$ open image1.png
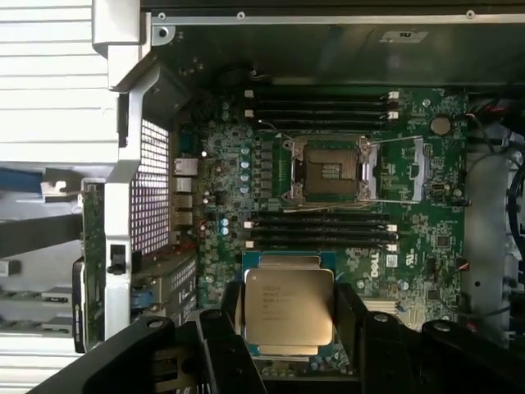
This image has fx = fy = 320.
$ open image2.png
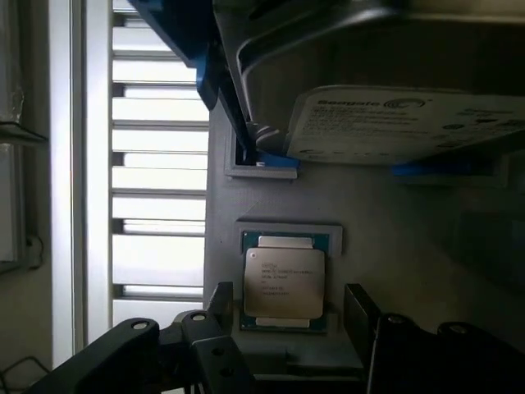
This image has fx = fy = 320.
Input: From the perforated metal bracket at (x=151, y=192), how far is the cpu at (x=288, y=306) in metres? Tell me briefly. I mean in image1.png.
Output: ~0.180 meters
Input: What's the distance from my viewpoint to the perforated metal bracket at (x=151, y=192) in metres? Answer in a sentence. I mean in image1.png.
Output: It's about 0.277 meters away.
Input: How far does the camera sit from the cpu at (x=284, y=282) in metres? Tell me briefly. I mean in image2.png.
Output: 0.170 meters, roughly.
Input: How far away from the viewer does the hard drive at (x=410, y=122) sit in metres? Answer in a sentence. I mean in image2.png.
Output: I'd estimate 0.082 meters.
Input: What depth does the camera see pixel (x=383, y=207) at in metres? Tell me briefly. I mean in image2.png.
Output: About 0.180 meters.
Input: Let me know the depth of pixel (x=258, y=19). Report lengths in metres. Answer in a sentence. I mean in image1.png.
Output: The camera is 0.200 meters from pixel (x=258, y=19).
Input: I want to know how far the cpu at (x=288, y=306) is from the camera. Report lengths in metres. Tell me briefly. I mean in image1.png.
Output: Roughly 0.142 meters from the viewpoint.
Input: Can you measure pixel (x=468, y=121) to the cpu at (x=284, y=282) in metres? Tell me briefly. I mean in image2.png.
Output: Around 0.118 meters.
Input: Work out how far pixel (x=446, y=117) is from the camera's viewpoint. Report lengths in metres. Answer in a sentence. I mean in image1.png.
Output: It's roughly 0.338 meters from the lens.
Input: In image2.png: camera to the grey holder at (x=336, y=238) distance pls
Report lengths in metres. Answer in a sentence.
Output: Its depth is about 0.172 meters.
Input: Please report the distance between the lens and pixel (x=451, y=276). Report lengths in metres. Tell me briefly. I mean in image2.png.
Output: 0.181 meters.
